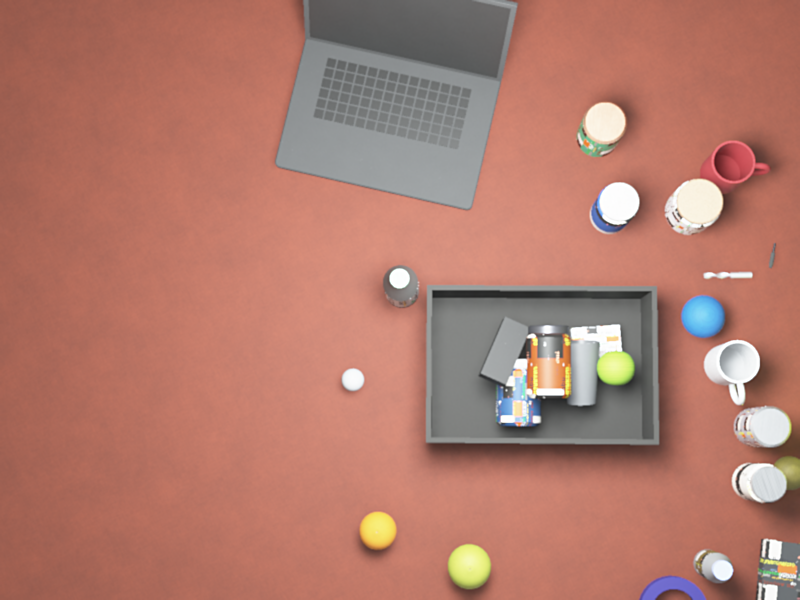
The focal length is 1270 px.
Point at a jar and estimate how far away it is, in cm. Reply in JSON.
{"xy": [759, 482], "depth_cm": 204.7}
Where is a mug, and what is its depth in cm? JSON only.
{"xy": [731, 166], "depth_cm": 223.2}
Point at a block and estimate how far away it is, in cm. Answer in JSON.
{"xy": [504, 352], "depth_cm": 210.1}
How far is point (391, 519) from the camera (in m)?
2.15
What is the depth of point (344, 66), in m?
2.26
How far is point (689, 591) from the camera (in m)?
2.13
